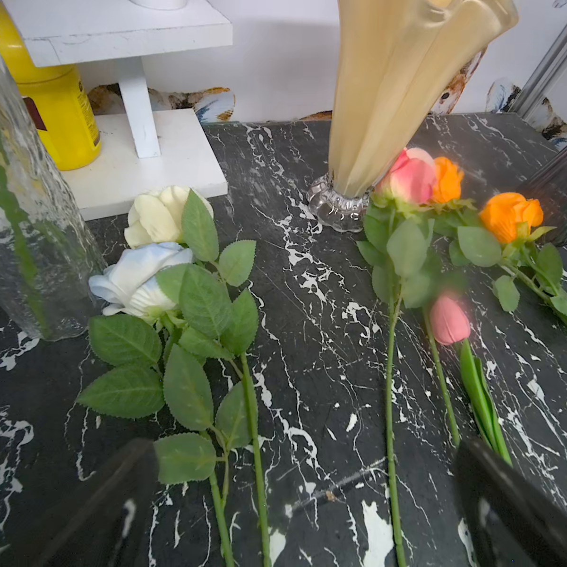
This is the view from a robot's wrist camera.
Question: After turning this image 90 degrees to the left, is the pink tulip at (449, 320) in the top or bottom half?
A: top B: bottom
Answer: A

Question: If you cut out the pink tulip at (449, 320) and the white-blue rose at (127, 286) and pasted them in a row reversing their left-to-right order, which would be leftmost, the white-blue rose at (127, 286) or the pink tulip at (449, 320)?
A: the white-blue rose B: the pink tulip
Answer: B

